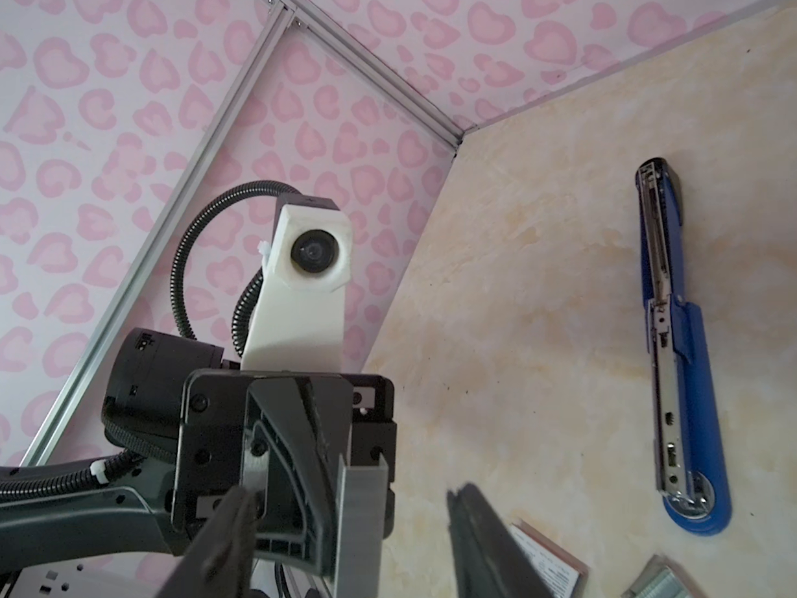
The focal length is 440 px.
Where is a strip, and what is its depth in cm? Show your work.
Location: (362, 535)
Endpoints: (337, 528), (385, 530)
Span in pixels = sqrt((385 - 337)**2 + (530 - 528)**2) = 48 px
True span ~ 1.4 cm
Depth = focal length * true span / span in pixels = 440 * 1.4 / 48 = 12.8 cm
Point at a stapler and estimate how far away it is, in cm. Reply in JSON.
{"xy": [679, 341], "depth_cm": 31.8}
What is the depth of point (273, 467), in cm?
17.5
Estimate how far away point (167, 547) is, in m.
0.297
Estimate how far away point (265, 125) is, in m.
0.776
